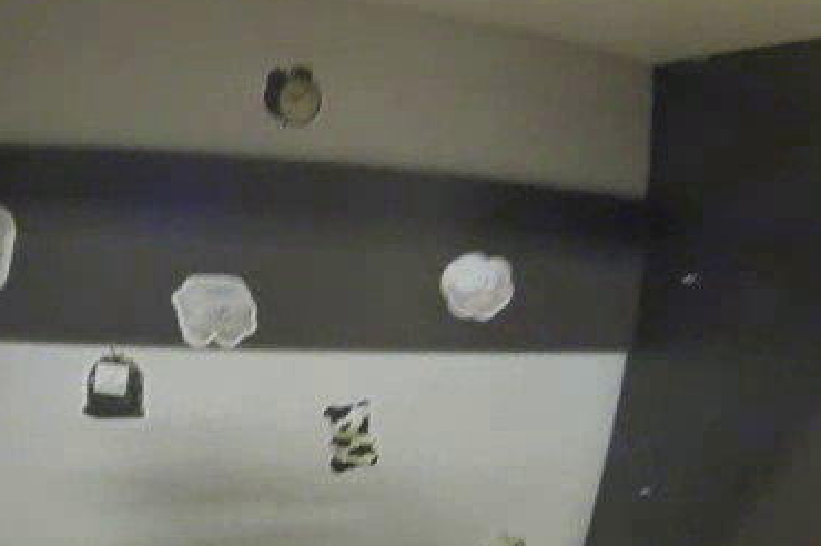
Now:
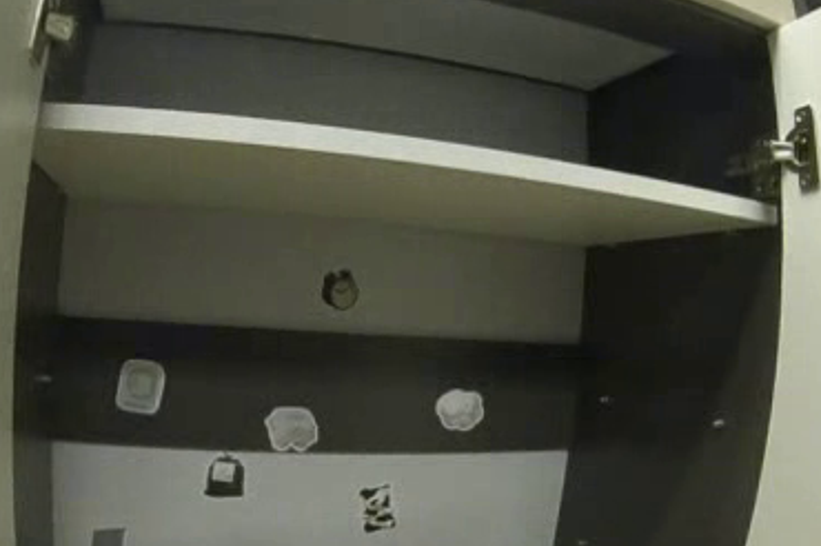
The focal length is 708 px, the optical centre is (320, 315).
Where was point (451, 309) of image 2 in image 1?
[461, 134]
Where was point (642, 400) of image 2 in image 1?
[756, 284]
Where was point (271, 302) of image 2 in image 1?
[187, 116]
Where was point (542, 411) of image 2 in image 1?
[594, 293]
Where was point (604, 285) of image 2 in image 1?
[682, 117]
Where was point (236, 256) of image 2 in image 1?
[130, 41]
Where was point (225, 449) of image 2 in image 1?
[113, 343]
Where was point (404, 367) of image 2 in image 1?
[391, 219]
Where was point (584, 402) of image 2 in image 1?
[653, 283]
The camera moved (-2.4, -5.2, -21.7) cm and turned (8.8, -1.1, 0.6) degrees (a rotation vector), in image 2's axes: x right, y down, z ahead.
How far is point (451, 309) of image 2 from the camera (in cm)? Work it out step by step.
In image 1: (461, 134)
Lens distortion: too large to triangulate
Estimated depth ≈ 61.7 cm
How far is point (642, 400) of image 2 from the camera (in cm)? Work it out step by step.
In image 1: (756, 284)
Lens distortion: too large to triangulate
Estimated depth ≈ 55.0 cm
